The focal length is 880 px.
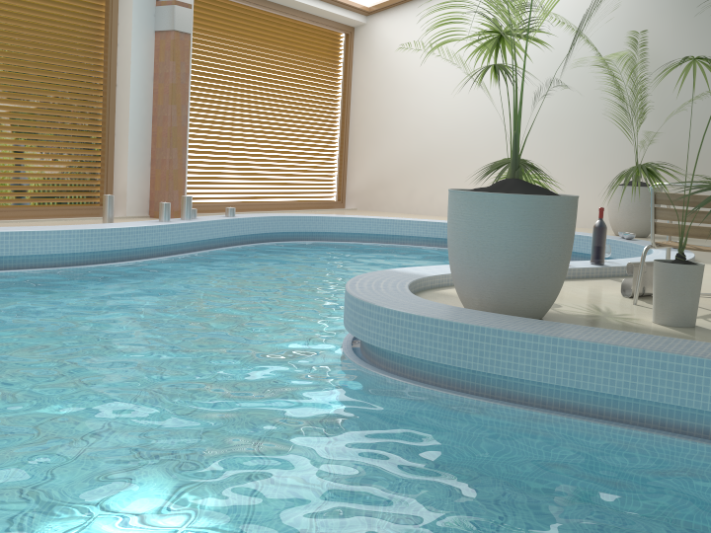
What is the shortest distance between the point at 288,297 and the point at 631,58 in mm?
7212

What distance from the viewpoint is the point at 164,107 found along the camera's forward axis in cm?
1008

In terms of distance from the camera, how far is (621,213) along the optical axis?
1131 cm

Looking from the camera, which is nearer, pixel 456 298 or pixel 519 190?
pixel 519 190

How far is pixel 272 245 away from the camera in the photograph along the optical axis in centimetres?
1042

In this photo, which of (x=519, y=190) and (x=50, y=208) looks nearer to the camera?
(x=519, y=190)

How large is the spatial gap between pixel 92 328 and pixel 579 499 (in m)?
3.10

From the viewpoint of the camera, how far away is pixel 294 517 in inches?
98.6

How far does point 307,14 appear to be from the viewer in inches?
518

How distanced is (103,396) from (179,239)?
17.3 ft

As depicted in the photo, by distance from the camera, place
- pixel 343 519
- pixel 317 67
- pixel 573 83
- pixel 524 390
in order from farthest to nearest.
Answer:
1. pixel 317 67
2. pixel 573 83
3. pixel 524 390
4. pixel 343 519

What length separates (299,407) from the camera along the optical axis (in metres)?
3.62

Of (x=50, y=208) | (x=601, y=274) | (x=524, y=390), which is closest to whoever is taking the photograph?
(x=524, y=390)

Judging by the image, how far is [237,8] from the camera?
12074 millimetres

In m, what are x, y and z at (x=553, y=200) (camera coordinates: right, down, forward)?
(0.96, -0.32, 4.31)

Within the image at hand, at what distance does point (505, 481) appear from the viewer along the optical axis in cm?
292

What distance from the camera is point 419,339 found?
4062mm

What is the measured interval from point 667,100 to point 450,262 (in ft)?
28.4

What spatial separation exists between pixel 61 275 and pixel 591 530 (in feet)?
17.6

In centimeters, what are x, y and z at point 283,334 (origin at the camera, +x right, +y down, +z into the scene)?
(-42, 39, 512)

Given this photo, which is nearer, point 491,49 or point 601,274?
point 491,49

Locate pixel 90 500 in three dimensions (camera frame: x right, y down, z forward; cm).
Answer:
(-77, 68, 252)

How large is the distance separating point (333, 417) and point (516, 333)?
0.88m
